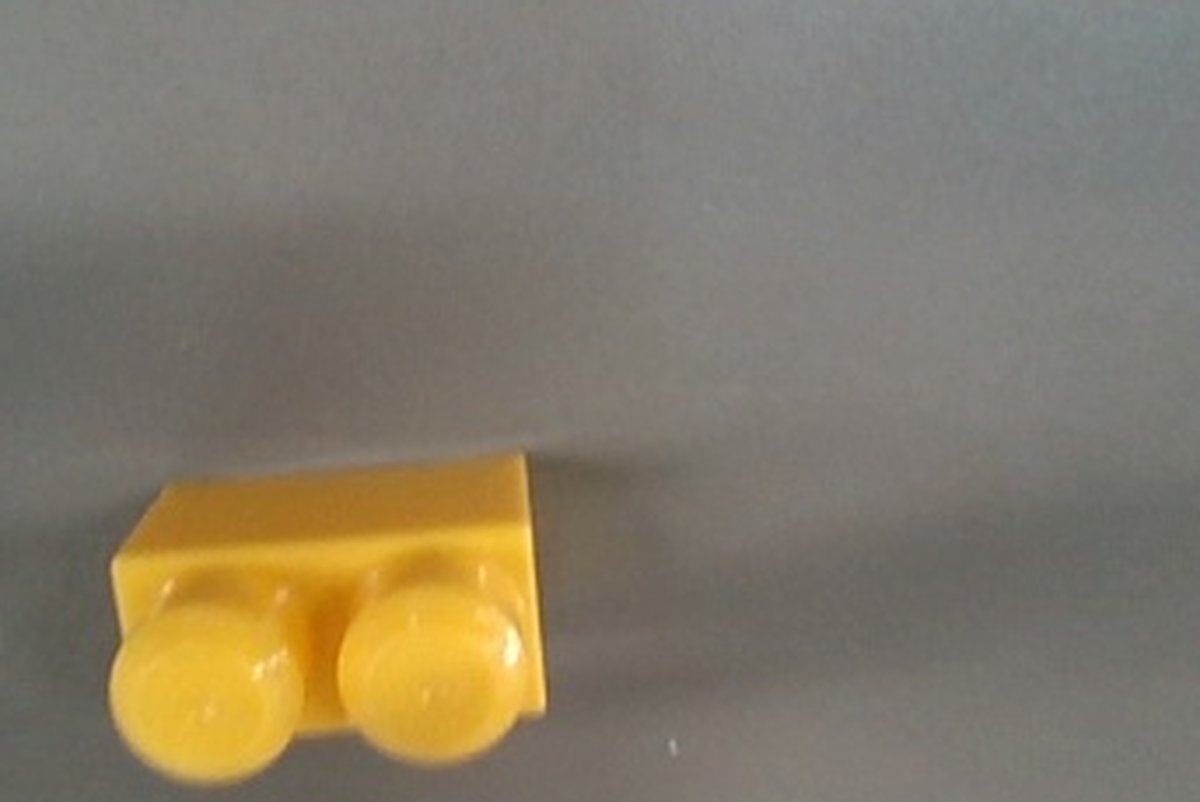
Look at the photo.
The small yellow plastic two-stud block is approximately 5.9cm in width.
